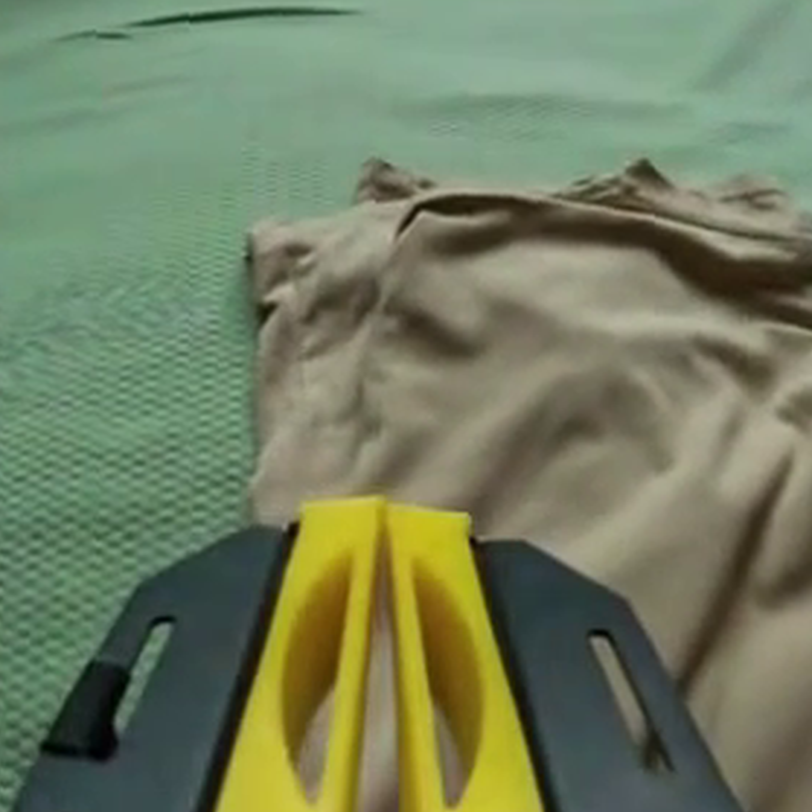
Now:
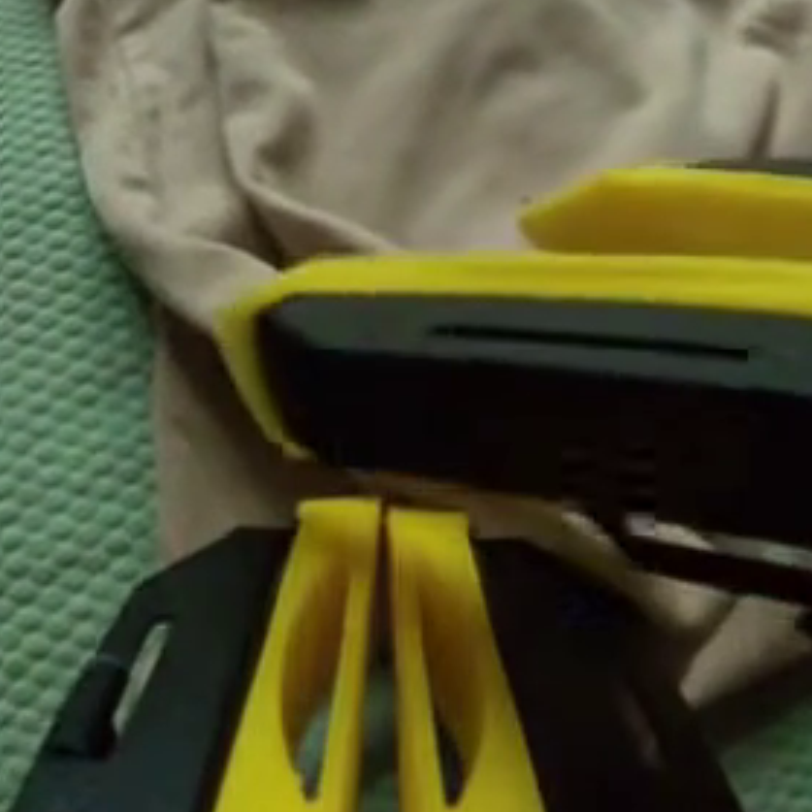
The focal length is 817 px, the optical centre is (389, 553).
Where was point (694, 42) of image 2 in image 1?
[729, 418]
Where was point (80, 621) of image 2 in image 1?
hidden
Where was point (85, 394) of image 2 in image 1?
hidden
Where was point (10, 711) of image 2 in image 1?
out of view
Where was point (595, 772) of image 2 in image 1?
on the gripper
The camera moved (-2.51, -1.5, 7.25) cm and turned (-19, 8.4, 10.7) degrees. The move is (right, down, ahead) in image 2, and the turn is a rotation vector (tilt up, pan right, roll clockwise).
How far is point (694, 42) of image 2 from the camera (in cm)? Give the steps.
In image 1: (729, 418)
Lens distortion: too large to triangulate
Estimated depth: about 22.0 cm
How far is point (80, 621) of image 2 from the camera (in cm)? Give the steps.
In image 1: hidden, so can't triangulate
Estimated depth: about 18.6 cm
